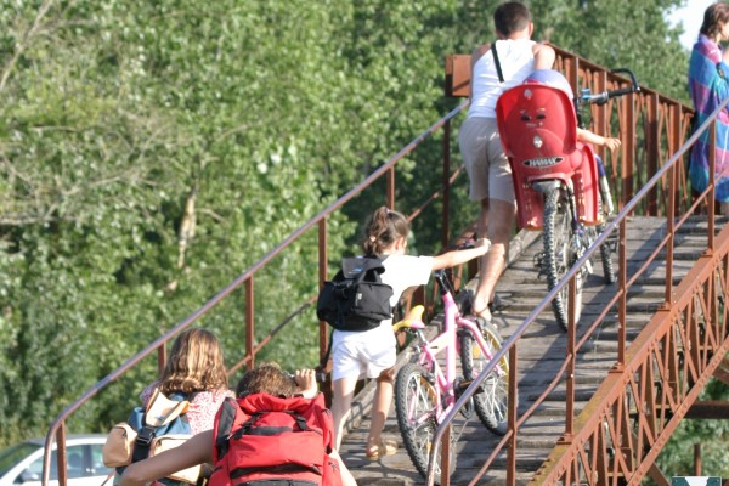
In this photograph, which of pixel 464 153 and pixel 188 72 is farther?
pixel 188 72

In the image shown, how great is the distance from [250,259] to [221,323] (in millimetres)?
1765

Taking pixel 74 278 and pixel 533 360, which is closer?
pixel 533 360

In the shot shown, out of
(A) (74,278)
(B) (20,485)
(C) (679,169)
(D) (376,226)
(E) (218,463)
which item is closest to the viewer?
(E) (218,463)

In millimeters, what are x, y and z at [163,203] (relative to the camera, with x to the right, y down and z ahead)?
(-3415, -671, 62469)

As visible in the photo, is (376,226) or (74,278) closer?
(376,226)

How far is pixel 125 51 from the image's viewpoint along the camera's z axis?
5381cm

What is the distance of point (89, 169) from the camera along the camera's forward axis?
5041cm

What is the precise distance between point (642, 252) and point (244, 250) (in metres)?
37.0

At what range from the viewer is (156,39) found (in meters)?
56.0

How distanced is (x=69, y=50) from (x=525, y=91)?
3147 centimetres

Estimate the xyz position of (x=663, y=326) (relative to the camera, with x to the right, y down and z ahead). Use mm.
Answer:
(1583, 440, 19437)

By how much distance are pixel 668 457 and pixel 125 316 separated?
899 cm

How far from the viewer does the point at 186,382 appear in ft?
43.7

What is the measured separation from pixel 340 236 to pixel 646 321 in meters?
45.6

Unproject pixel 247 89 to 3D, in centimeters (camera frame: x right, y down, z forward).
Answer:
(-191, -250, 5994)

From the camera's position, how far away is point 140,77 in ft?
175

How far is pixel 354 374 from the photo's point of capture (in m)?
16.9

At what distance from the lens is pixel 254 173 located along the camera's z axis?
61.3 meters

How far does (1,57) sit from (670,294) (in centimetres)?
3068

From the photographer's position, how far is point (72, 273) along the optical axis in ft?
179

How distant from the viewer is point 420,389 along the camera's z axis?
56.6 ft

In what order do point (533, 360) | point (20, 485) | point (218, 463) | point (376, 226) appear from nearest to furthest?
point (218, 463) < point (376, 226) < point (533, 360) < point (20, 485)
